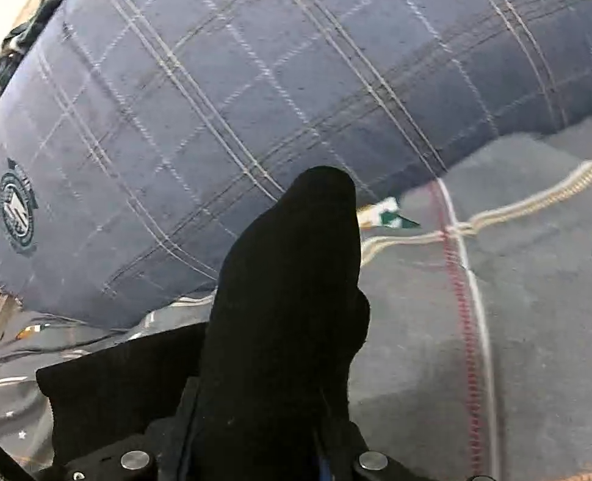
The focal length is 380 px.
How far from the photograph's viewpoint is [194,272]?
48.3 centimetres

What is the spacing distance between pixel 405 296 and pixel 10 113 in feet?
1.953

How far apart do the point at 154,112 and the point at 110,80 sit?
0.255 feet

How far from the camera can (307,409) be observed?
0.097 meters

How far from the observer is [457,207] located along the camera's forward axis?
0.302 metres

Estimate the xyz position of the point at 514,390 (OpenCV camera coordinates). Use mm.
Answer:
(121, 75, 167)

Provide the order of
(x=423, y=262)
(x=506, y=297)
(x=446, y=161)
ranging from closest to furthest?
1. (x=506, y=297)
2. (x=423, y=262)
3. (x=446, y=161)

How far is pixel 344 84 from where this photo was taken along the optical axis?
0.337m

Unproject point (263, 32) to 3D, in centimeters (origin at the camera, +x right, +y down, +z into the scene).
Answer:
(-2.5, -20.7, 33.1)

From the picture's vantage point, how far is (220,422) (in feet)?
0.301

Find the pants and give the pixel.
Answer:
(284, 297)

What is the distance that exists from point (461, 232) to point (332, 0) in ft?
0.780

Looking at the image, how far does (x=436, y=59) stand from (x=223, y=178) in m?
0.256

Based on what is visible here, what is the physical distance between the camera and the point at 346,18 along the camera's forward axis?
30.7 centimetres

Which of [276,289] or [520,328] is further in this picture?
[520,328]

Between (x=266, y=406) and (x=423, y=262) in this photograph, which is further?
(x=423, y=262)

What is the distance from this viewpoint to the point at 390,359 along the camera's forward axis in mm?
232

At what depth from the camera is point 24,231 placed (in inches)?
20.47
